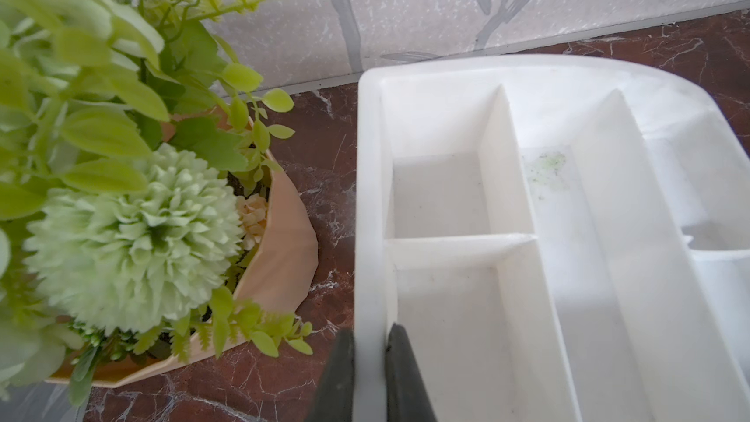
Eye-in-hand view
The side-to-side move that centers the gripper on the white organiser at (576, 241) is 10.2 cm to the right.
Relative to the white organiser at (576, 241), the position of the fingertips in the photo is lower.
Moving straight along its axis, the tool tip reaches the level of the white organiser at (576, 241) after 5.5 cm.
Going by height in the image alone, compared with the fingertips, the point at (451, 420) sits lower.
